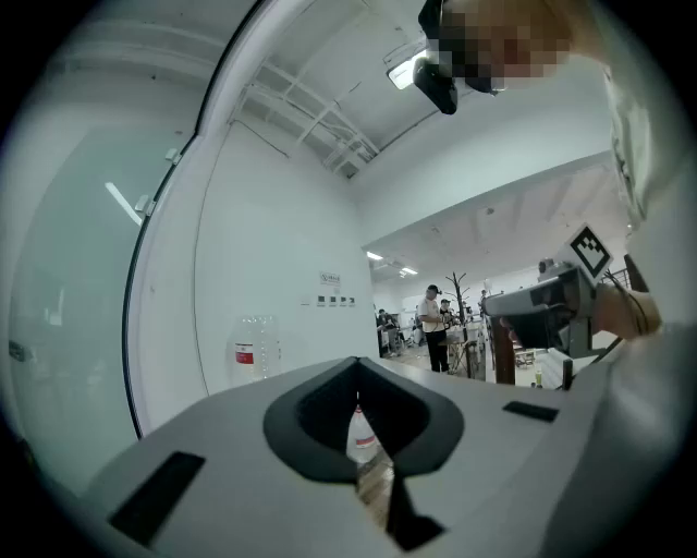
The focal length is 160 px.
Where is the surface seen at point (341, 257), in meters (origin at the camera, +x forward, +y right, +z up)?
(1.739, -0.091, 0.224)

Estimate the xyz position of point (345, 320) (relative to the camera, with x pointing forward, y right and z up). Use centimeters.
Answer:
(155.8, -4.0, -41.0)

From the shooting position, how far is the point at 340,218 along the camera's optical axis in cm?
189.9

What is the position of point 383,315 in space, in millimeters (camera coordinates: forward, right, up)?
(5187, 1100, -1196)

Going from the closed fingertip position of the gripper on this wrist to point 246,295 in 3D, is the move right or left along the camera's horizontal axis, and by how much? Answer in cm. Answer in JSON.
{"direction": "left", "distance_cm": 67.3}

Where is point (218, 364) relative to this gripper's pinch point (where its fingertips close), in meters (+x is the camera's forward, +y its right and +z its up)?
(0.610, -0.753, -0.434)

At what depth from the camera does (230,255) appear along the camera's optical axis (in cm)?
92.3

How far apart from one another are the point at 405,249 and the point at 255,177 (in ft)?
15.233

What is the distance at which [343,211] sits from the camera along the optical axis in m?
1.985

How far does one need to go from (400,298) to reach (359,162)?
463.1 centimetres

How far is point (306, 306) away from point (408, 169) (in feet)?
6.290

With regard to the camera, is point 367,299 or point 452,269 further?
point 452,269

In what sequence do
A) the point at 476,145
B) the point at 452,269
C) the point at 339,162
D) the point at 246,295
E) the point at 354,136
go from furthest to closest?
the point at 452,269 → the point at 339,162 → the point at 354,136 → the point at 476,145 → the point at 246,295

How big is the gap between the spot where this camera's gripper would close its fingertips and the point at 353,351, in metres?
1.570

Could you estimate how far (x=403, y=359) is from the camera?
451.0 centimetres

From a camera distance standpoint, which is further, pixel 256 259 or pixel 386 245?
pixel 386 245

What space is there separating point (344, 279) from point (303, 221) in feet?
2.307

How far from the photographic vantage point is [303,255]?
137.7 centimetres

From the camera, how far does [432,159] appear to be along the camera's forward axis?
1478mm

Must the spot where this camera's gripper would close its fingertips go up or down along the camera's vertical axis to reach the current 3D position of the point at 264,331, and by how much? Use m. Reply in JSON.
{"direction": "down", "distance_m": 0.220}

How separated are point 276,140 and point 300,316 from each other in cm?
188.4

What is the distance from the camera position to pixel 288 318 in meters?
1.135

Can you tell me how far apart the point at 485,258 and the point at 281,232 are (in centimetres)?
626.9

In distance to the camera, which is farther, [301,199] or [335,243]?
[335,243]

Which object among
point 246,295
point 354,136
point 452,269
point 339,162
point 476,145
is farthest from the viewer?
point 452,269

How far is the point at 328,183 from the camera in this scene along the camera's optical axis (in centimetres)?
190.5

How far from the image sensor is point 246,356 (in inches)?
27.18
